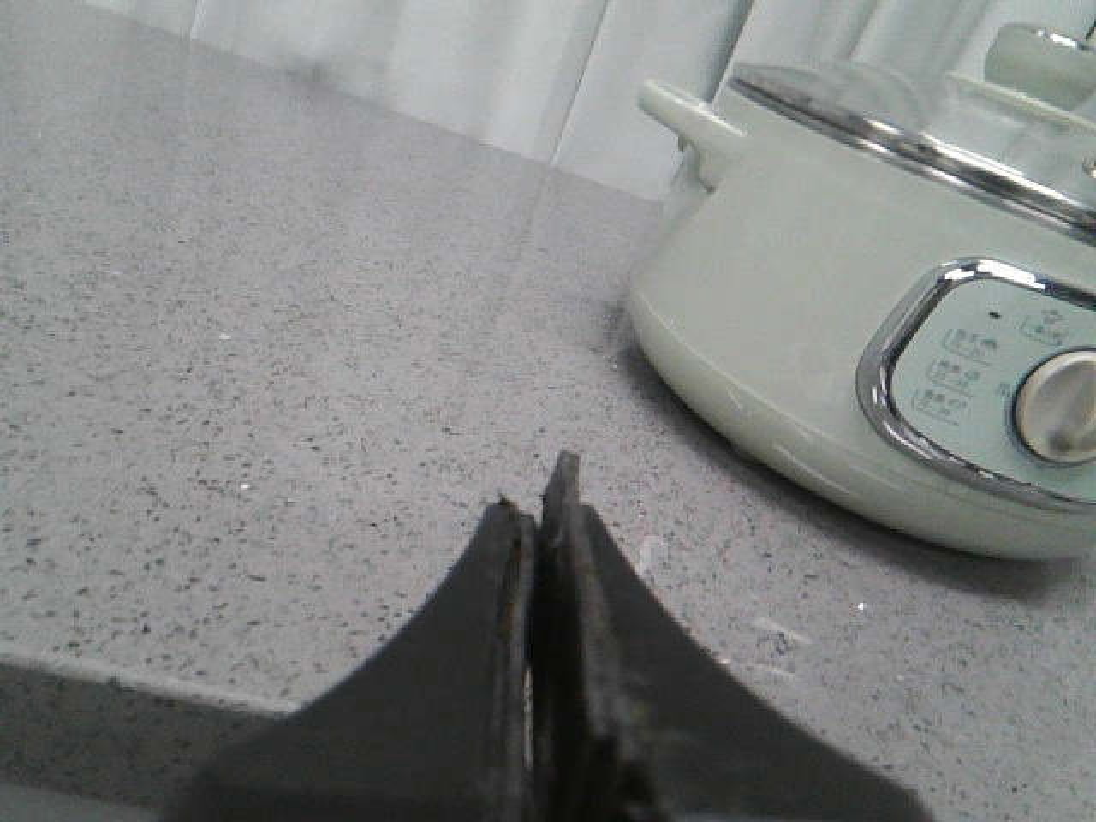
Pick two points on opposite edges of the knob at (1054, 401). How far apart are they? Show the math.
Physical span ~ 3.7 cm
Edges: (1054, 357), (1054, 463)
Span in pixels = 463 - 357 = 106 px
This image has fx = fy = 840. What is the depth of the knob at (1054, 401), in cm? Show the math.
Depth = focal length * physical span / span in pixels = 840 * 3.7 / 106 = 29.3 cm
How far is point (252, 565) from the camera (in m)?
0.21
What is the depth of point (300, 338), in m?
0.32
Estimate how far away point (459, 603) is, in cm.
8.5
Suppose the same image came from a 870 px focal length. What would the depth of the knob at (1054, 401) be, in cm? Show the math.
Depth = focal length * physical span / span in pixels = 870 * 3.7 / 106 = 30.4 cm
